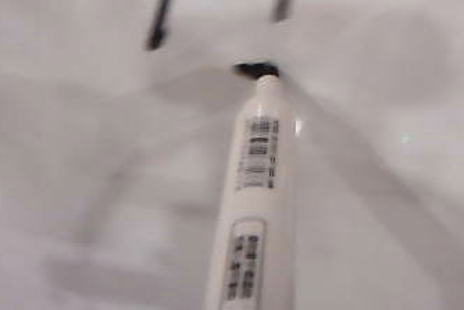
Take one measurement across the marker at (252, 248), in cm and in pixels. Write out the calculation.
True span ≈ 1.4 cm
Endpoints: (213, 247), (292, 250)
Apparent span = √((292 − 213)² + (250 − 247)²) = 79 px
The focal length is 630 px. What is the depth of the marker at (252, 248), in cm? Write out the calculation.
Distance from the camera = focal length × true span / apparent span = 630 × 1.4 / 79 = 11.2 cm
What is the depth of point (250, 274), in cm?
10.4
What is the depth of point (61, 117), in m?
0.202
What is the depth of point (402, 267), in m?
0.203
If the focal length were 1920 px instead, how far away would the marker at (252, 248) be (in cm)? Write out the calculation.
Distance from the camera = focal length × true span / apparent span = 1920 × 1.4 / 79 = 34.0 cm
